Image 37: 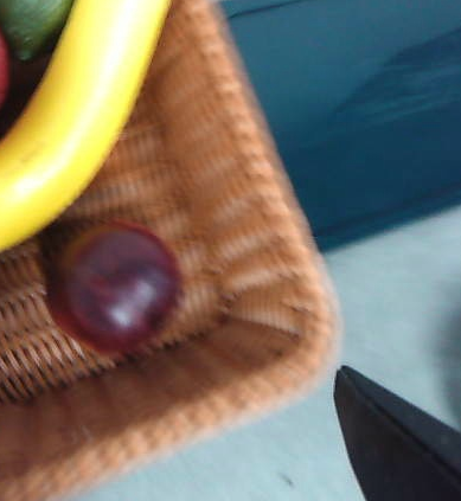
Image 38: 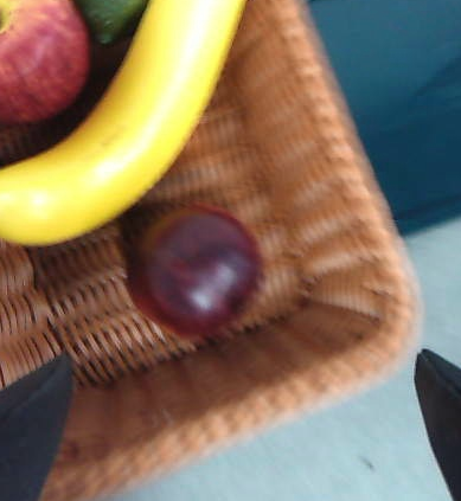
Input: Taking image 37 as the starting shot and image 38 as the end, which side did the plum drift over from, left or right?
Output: left
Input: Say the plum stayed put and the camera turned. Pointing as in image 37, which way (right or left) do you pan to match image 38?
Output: left
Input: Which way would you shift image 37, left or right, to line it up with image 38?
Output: right
